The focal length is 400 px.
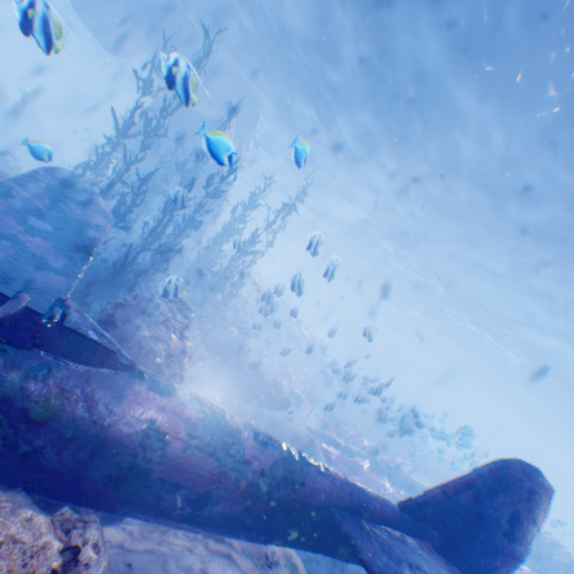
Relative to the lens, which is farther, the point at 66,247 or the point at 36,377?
the point at 66,247

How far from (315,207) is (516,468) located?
109 ft

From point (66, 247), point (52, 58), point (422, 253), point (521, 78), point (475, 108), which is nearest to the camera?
point (66, 247)

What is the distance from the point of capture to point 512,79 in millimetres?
12555

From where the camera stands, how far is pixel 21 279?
5.88 metres

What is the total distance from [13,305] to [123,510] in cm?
211

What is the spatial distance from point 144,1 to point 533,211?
21215 millimetres

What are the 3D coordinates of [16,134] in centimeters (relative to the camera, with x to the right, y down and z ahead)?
(-2240, -1244, 3255)

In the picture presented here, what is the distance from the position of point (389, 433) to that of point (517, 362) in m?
25.5

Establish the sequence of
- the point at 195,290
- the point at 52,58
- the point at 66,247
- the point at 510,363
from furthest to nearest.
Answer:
1. the point at 52,58
2. the point at 510,363
3. the point at 195,290
4. the point at 66,247

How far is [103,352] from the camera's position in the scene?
147 inches

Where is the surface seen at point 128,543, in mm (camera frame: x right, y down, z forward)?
(-1625, 2625, 3740)

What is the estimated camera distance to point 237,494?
11.8 feet

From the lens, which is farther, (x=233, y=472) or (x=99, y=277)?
(x=99, y=277)

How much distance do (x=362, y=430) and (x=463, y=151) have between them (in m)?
19.8

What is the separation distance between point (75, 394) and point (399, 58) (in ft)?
51.5

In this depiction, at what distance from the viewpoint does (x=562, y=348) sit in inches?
1012

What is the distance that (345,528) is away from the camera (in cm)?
373

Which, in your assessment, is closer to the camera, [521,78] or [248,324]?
[521,78]

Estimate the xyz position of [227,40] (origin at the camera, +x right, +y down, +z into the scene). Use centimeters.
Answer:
(-327, -1297, 2213)

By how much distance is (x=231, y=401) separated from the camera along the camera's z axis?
12026 mm

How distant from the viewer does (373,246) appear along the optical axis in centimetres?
3432

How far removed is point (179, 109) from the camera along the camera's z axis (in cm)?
1246
